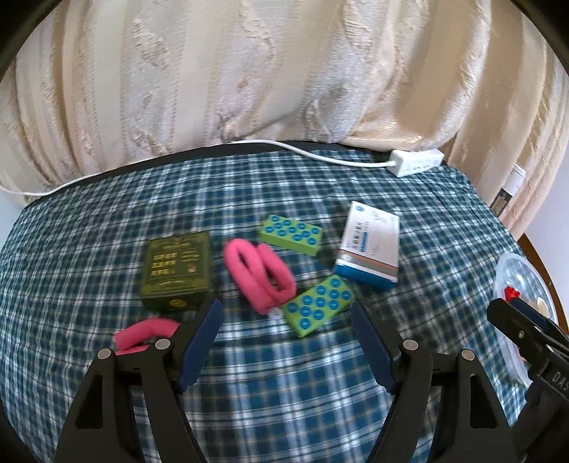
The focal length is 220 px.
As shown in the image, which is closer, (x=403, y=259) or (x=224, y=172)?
(x=403, y=259)

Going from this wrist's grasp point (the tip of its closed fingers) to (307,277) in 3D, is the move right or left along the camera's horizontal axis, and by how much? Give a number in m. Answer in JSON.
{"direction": "right", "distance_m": 0.021}

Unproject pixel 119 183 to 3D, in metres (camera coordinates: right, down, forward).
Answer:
(-0.297, -0.104, 0.299)

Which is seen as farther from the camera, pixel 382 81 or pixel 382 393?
pixel 382 81

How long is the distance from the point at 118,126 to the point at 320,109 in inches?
14.17

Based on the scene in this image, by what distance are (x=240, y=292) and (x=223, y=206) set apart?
4.80 inches

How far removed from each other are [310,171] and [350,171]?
0.226 ft

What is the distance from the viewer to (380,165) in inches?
12.96

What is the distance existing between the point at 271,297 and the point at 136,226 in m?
0.204

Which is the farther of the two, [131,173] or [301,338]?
[131,173]

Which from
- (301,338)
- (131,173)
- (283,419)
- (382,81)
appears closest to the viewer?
(283,419)

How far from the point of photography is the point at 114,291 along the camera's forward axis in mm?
175

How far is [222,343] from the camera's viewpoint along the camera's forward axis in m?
0.159

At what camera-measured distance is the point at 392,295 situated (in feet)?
0.642

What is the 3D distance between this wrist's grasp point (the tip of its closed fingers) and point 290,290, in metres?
0.050

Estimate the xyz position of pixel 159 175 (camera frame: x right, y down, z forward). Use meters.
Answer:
(-0.210, -0.109, 0.311)

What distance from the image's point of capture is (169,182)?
0.299 m

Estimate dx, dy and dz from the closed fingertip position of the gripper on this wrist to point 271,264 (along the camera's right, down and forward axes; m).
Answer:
(-0.012, -0.014, 0.068)

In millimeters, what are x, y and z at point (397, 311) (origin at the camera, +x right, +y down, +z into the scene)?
(108, 68, 184)

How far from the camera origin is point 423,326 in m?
0.173

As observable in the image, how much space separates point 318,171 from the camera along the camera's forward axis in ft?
1.097

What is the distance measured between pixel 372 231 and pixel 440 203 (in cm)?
20.7

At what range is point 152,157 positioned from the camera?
354mm

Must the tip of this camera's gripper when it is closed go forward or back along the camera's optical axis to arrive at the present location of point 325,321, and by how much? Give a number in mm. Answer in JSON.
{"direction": "forward", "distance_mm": 39}

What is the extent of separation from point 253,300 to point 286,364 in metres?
0.057

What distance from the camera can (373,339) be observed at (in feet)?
0.265

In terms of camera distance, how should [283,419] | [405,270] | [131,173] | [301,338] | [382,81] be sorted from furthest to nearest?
1. [131,173]
2. [382,81]
3. [405,270]
4. [301,338]
5. [283,419]
